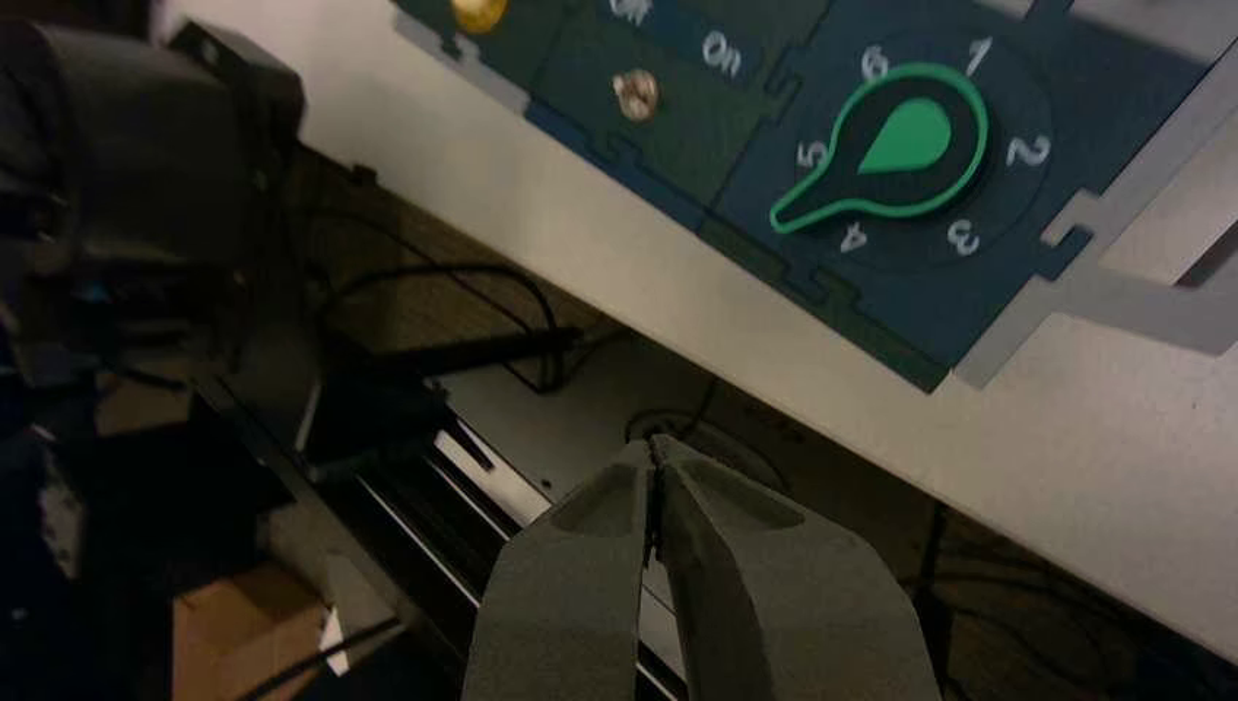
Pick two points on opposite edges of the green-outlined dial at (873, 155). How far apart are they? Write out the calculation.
Physical size: about 4.0 cm
Edge pixels: (833, 127), (944, 205)
Apparent size = sqrt((944 - 833)^2 + (205 - 127)^2) = 136 px
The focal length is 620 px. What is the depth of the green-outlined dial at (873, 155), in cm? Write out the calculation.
Depth = focal length * physical size / apparent size = 620 * 4.0 / 136 = 18.2 cm
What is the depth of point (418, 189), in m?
0.43
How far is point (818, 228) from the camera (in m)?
0.21
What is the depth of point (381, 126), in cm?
44.7
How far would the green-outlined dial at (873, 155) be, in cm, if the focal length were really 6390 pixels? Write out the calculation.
Depth = focal length * physical size / apparent size = 6390 * 4.0 / 136 = 187.9 cm
